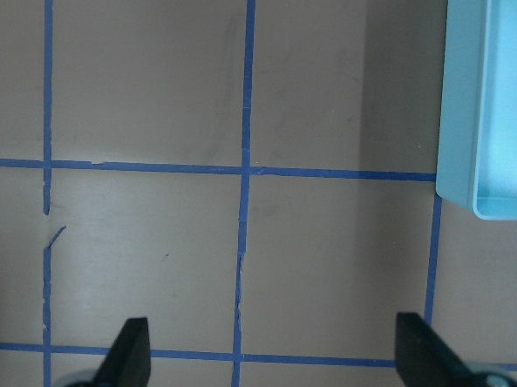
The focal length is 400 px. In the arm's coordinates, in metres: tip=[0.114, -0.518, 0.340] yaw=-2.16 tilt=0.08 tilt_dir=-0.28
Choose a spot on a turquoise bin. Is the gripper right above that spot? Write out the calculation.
Turquoise bin: pixel (477, 156)
Spot straight below the gripper: (257, 218)
Gap right in the image ~ 0.216 m
Gap up in the image ~ 0.071 m
Image right, in the arm's axes = (cos(yaw), sin(yaw)) = (cos(-2.16), sin(-2.16)) = (-0.556, -0.831)
Image up, in the arm's axes = (-sin(yaw), cos(yaw)) = (0.831, -0.556)
Move = gap right * image right + gap up * image up = 0.216 * (-0.556, -0.831) + 0.071 * (0.831, -0.556) = (-0.061, -0.219) m
Target = tip + move = (0.114, -0.518) + (-0.061, -0.219) = (0.053, -0.737) m
Distance to move = sqrt((-0.061)**2 + (-0.219)**2) = 0.227 m
Lined up (within 0.02 m)? 0.227 >= 0.02, so no
